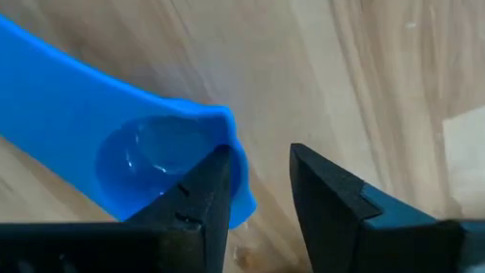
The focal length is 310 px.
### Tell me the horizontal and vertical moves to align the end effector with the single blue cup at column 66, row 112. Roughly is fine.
6 centimeters to the left, 2 centimeters up

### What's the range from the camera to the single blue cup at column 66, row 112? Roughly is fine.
approximately 10 centimeters

